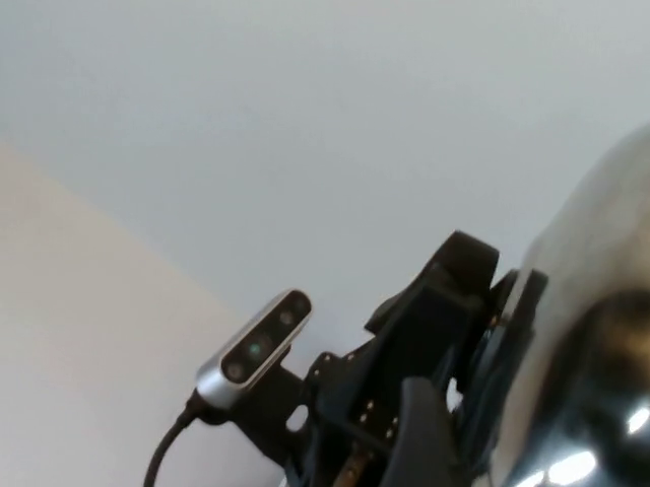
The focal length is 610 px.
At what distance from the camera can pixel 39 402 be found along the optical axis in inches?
39.95

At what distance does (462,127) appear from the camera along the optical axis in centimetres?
70.4

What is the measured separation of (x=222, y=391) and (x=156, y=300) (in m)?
0.884

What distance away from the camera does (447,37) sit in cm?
65.0

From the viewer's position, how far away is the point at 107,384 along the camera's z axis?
3.488 feet

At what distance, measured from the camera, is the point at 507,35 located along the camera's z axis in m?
0.619

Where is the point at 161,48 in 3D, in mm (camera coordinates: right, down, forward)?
(-221, -287, 852)

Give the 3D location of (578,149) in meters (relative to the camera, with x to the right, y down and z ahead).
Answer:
(0.271, -0.114, 0.658)

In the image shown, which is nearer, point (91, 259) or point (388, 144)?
point (388, 144)

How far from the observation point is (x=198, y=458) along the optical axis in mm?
942

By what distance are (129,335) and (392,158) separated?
60.7 cm

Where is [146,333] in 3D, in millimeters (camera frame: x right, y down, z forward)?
(-320, 139, 1123)

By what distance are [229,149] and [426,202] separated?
30.8cm

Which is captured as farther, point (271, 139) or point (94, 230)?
point (94, 230)

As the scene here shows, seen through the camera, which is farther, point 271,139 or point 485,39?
point 271,139

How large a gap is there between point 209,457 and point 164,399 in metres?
0.181

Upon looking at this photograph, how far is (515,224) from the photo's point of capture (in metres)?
0.758

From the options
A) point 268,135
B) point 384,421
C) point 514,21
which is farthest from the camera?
point 268,135

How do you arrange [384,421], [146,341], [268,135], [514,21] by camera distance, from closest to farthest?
[384,421] → [514,21] → [268,135] → [146,341]

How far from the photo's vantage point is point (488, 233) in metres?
0.788

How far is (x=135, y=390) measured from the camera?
1.076 metres

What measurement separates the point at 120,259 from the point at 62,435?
1.060 ft

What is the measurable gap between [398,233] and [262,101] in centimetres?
25.9
